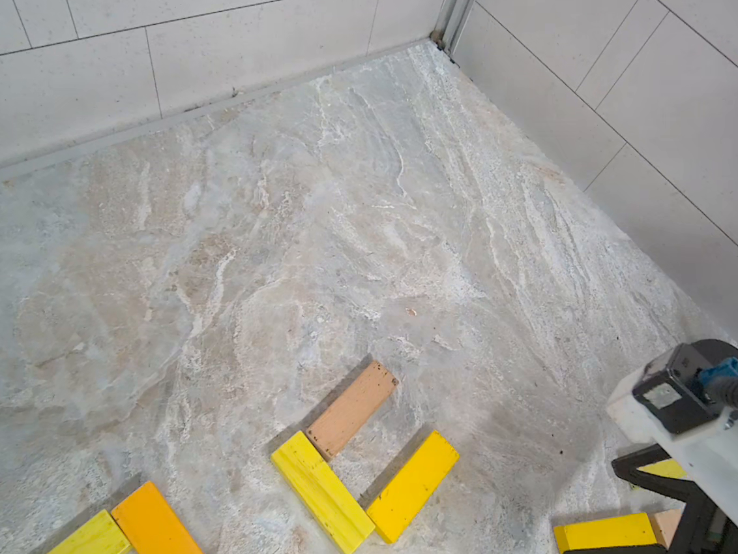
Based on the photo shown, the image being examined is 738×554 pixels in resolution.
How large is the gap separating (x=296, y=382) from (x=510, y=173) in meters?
0.39

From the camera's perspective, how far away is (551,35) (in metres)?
0.64

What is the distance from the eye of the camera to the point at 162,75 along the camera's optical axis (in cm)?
46.6

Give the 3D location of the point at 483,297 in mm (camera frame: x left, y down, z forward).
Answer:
(-119, 24, 460)

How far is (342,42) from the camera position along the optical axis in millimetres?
602

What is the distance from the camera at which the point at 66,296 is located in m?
0.34

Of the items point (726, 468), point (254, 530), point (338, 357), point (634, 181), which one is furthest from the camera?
point (634, 181)

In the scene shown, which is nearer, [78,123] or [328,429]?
[328,429]

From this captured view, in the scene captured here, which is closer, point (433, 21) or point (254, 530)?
point (254, 530)

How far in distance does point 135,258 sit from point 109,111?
163 mm

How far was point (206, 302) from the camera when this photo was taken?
1.222 feet

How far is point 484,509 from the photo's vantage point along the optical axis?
0.34 meters

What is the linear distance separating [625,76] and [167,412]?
64.7cm

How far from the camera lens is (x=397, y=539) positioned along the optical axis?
30.0 centimetres

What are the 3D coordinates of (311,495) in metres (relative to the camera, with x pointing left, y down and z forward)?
(0.043, 0.151, 0.302)

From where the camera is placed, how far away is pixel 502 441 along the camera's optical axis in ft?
1.24

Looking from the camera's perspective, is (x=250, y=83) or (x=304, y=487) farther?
(x=250, y=83)

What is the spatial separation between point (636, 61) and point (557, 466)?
48.5cm

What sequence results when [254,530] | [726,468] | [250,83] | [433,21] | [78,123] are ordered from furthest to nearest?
[433,21]
[250,83]
[78,123]
[254,530]
[726,468]

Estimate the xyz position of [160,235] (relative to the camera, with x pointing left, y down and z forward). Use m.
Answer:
(0.185, -0.031, 0.396)

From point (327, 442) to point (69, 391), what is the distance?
0.622 ft

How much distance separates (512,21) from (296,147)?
391 mm

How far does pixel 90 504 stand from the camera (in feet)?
0.90
